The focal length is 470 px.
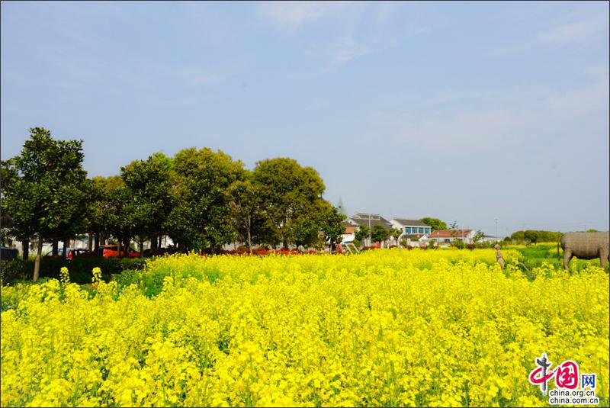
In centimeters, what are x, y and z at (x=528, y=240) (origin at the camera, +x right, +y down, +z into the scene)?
(2801, 460, 5881)

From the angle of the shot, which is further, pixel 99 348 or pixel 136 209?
pixel 136 209

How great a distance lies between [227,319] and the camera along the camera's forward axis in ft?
28.2

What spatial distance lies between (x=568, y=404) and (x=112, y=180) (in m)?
45.4

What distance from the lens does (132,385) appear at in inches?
192

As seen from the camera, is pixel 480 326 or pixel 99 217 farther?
pixel 99 217

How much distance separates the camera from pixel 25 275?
18.5m

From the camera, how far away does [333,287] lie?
11.7 metres

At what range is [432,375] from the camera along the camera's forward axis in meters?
6.21

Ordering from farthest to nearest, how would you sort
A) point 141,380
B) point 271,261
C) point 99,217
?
point 99,217 > point 271,261 > point 141,380

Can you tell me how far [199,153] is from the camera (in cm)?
4241

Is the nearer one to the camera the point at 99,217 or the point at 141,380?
the point at 141,380

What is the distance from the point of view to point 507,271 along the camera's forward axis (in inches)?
654

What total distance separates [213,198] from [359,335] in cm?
2697

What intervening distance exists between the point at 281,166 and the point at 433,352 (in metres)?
38.8

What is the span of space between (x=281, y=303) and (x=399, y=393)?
13.1 ft

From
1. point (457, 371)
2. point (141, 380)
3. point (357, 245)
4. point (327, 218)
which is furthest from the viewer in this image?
point (357, 245)

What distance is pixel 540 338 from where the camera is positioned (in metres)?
6.41

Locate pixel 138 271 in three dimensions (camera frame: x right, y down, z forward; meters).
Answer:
(-6.66, 2.71, 18.72)

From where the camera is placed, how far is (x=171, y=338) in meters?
7.09

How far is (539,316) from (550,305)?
36cm

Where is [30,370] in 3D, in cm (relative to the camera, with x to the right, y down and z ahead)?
(-370, 224, 630)

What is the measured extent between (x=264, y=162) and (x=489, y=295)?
36961mm
